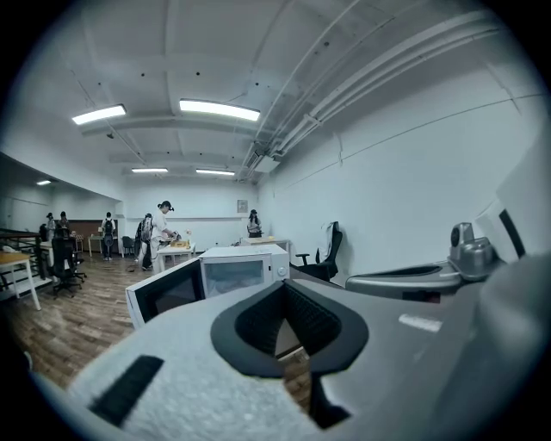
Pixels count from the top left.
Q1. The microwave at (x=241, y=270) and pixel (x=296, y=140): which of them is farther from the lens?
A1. Pixel (x=296, y=140)

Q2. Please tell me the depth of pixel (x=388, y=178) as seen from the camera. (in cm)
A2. 133.1 centimeters

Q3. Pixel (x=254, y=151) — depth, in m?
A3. 3.428 meters

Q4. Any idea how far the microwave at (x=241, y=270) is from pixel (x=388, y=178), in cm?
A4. 193.8 centimeters

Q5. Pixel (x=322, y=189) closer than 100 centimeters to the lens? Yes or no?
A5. No

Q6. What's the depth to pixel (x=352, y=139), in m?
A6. 1.727 meters

